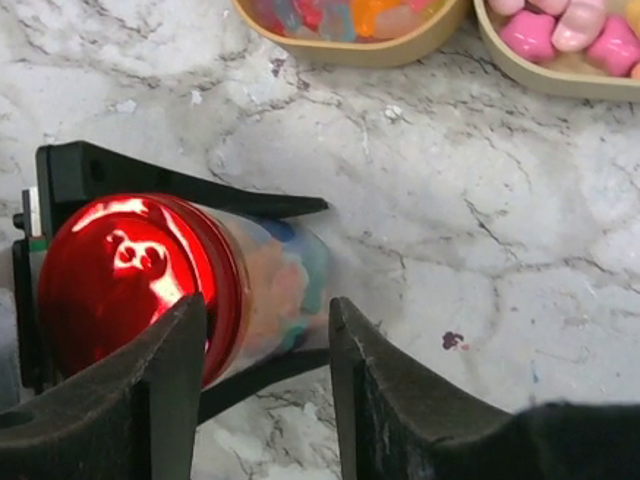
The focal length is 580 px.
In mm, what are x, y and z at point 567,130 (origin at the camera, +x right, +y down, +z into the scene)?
(102, -45, 243)

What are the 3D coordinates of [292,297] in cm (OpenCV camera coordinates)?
(-1.1, 2.2, 21.8)

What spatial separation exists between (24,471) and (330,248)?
9.09 inches

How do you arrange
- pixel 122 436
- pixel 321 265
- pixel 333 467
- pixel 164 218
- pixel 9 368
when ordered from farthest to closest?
pixel 333 467
pixel 321 265
pixel 164 218
pixel 9 368
pixel 122 436

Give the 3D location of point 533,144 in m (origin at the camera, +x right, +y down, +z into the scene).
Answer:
(0.090, -0.041, 0.247)

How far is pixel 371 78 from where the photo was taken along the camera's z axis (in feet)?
0.868

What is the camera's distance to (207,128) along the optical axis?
0.947 ft

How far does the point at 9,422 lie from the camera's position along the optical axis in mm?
75

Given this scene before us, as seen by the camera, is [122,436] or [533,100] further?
[533,100]

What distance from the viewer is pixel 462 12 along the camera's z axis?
227 mm

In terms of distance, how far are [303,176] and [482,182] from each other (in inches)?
3.21

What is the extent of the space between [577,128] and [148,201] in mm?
178

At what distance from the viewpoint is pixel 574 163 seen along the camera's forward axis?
9.55 inches

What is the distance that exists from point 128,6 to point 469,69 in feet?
0.592

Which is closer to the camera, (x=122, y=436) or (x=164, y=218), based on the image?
(x=122, y=436)

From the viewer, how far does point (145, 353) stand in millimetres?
105

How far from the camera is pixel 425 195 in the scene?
26.0cm

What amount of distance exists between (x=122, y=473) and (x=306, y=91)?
0.742ft

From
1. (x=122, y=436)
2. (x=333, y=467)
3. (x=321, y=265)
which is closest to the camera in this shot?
(x=122, y=436)

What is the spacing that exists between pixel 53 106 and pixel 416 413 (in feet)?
0.998

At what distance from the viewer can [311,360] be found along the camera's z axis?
0.253 metres

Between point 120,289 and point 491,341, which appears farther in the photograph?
point 491,341

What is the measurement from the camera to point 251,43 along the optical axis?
0.919 ft
